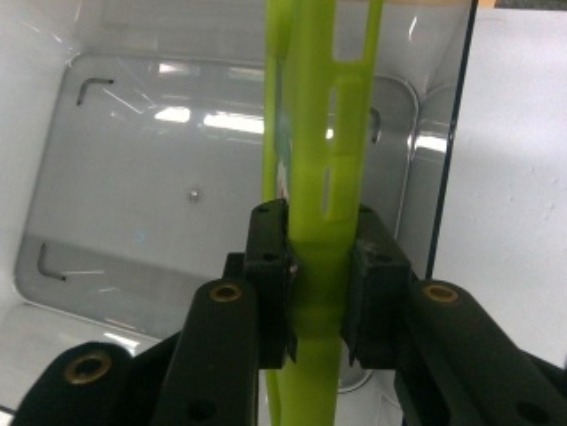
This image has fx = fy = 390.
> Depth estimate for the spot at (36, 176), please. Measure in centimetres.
Approx. 24.3cm
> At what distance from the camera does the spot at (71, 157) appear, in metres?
Approx. 0.239m
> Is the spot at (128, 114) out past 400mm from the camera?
No
